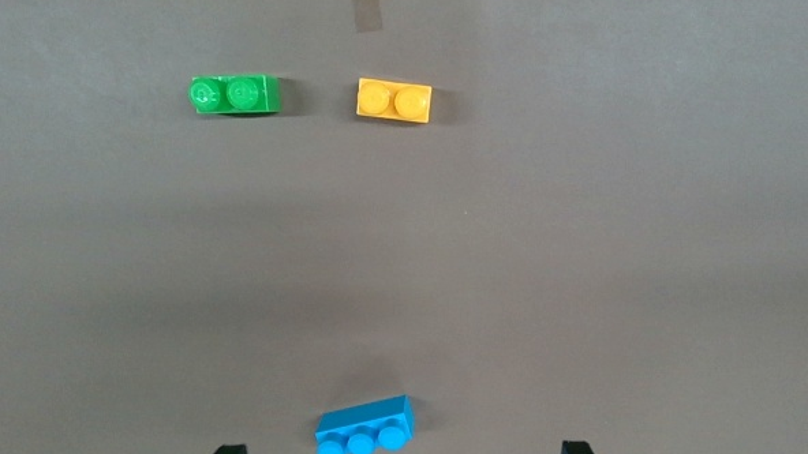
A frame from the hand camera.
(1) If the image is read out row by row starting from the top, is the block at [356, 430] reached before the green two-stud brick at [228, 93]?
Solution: no
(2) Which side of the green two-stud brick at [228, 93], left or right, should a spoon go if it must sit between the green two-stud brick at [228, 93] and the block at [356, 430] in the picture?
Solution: right
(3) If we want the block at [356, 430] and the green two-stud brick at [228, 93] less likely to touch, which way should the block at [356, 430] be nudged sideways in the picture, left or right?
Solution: right
